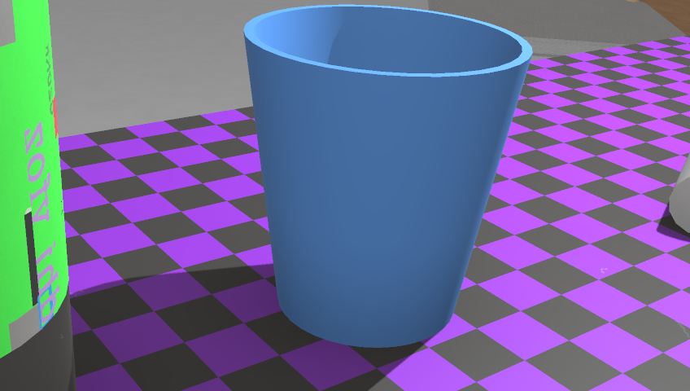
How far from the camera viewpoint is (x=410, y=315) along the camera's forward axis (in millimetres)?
269

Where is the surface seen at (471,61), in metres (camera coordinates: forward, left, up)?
(0.291, -0.042, 0.045)

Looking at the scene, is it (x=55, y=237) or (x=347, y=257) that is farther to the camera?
(x=347, y=257)

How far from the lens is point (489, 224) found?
361 millimetres

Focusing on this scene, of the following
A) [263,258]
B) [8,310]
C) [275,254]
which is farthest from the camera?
[263,258]

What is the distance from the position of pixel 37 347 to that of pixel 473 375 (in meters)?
0.13

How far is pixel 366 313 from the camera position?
0.27m

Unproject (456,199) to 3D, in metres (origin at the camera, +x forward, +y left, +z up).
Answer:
(0.252, -0.032, -0.001)

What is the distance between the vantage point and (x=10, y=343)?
7.51 inches

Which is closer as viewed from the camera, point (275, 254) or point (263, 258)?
point (275, 254)

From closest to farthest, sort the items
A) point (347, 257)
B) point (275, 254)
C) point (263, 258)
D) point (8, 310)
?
point (8, 310) → point (347, 257) → point (275, 254) → point (263, 258)

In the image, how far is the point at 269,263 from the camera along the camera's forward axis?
319 millimetres

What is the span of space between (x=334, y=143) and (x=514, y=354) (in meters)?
0.09

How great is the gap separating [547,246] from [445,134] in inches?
5.00

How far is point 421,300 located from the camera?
0.878 feet

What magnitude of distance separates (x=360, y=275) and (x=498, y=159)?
0.05 m

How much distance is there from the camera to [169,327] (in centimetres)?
27.6

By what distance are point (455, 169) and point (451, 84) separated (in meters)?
0.03

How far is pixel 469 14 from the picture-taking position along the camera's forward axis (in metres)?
1.54

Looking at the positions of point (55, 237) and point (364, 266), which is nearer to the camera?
point (55, 237)

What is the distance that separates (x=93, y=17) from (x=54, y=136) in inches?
128.66

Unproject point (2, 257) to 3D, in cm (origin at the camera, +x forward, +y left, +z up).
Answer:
(18.2, 7.1, -1.3)

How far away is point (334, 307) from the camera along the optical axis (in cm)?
26.7
